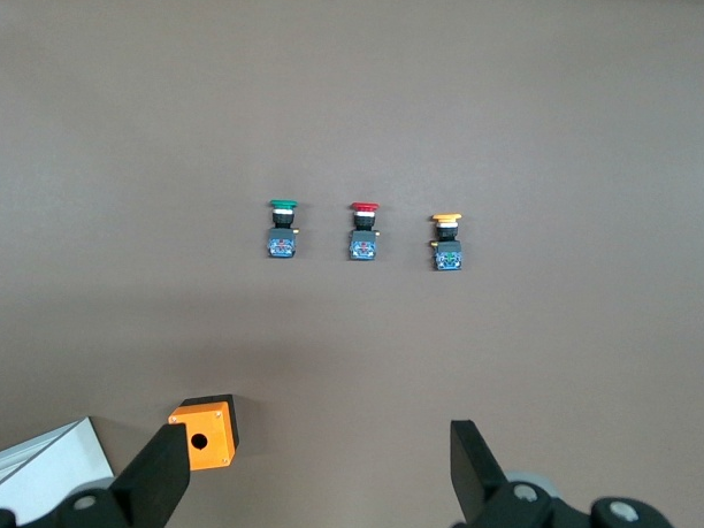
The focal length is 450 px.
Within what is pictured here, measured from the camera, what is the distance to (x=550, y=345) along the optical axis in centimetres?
65.4

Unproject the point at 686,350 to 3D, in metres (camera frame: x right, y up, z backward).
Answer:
(0.499, -0.129, -0.661)

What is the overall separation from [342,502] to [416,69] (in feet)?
2.094

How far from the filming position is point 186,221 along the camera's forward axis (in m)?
0.626

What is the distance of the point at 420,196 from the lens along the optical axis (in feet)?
2.079

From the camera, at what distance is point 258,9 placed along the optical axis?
0.610 meters

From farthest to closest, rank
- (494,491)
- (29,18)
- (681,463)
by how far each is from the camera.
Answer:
(681,463) → (29,18) → (494,491)

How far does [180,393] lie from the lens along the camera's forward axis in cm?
64.1

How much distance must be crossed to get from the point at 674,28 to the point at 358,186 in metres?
0.499

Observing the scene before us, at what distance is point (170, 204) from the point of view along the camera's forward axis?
623 mm

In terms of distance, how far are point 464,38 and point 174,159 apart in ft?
1.439

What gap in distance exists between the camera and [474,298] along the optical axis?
0.646m

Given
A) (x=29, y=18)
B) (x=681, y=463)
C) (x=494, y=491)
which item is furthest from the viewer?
(x=681, y=463)

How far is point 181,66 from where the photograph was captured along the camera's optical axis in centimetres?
61.1

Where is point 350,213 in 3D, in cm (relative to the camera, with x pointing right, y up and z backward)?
(-0.3, 7.2, -63.2)

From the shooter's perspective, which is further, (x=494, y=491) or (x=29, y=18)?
(x=29, y=18)

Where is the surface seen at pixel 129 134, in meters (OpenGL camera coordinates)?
(-0.310, 0.181, -0.615)

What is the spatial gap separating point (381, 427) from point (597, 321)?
0.355 metres

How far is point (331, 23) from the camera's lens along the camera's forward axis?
614 millimetres

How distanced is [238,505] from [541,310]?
0.534 meters

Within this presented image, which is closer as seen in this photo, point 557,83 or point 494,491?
point 494,491

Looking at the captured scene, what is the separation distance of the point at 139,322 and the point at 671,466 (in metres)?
0.822
